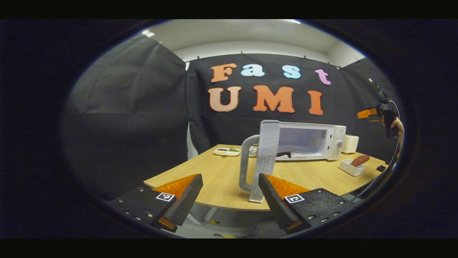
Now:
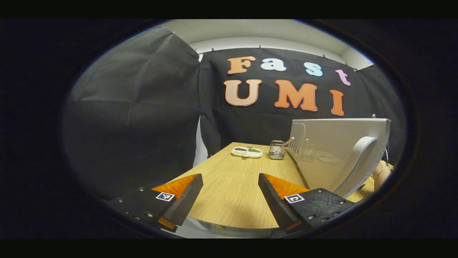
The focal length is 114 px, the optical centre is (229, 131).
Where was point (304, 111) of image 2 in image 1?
[281, 113]
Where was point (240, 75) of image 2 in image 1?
[222, 83]
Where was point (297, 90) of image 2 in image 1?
[274, 94]
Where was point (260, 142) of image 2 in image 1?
[242, 143]
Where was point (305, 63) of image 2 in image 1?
[283, 67]
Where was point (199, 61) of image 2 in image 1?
[186, 69]
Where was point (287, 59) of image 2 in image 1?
[266, 64]
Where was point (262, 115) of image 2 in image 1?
[243, 119]
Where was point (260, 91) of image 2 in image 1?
[240, 97]
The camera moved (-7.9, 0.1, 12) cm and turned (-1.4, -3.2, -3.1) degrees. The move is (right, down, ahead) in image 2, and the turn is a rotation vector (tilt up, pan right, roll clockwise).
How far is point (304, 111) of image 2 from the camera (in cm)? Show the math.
Same point in image 1: (281, 113)
Lens distortion: too large to triangulate
Depth ~ 76.4 cm
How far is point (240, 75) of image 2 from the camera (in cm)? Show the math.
Same point in image 1: (222, 83)
Lens distortion: too large to triangulate
Depth ~ 91.1 cm
